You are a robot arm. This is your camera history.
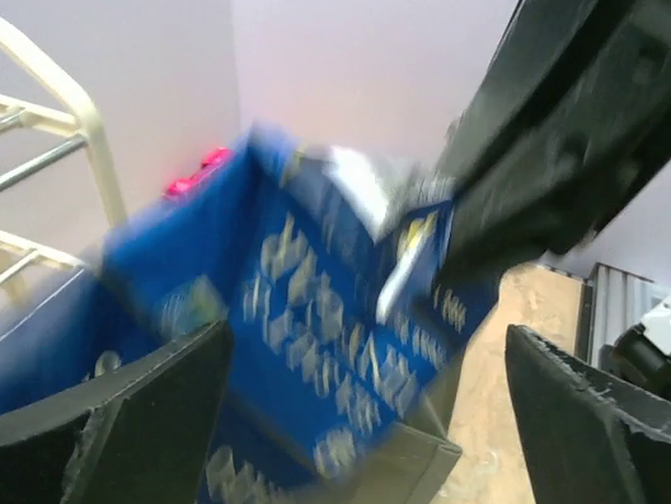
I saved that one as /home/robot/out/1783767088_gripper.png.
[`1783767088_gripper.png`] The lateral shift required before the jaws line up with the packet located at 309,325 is 1.8 centimeters left.
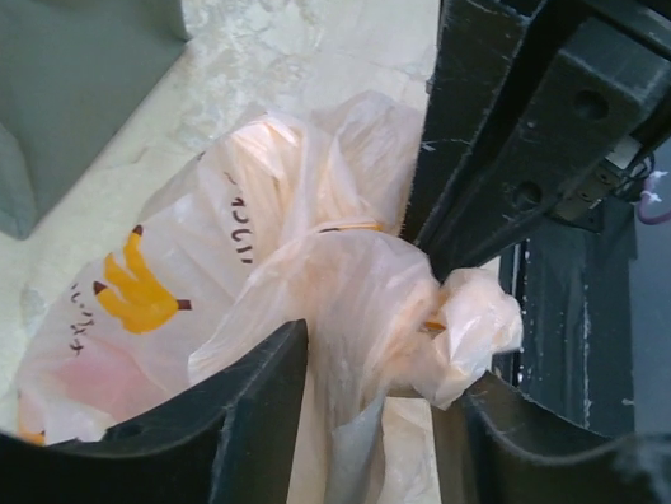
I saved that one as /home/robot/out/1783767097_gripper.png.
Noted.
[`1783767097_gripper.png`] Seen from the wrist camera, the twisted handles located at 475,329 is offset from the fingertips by 2.6 centimeters right.
